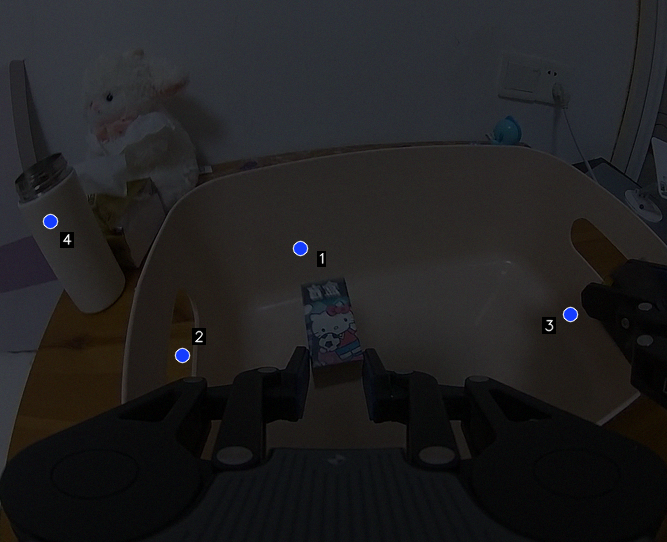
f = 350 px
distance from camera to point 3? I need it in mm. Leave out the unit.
237

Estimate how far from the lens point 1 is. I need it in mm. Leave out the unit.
263

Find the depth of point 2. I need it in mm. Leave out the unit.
253

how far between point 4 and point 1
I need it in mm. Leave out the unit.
219

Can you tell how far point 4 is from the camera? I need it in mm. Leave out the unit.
213

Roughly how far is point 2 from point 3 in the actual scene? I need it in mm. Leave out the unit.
322

